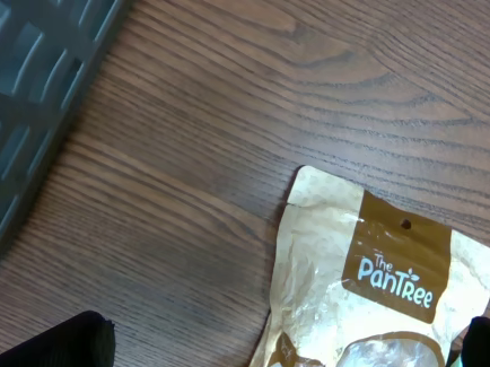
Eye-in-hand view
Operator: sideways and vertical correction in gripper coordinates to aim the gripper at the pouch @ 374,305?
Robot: 0.054 meters to the right, 0.075 meters down
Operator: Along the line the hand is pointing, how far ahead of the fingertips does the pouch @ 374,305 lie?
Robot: 0.096 meters
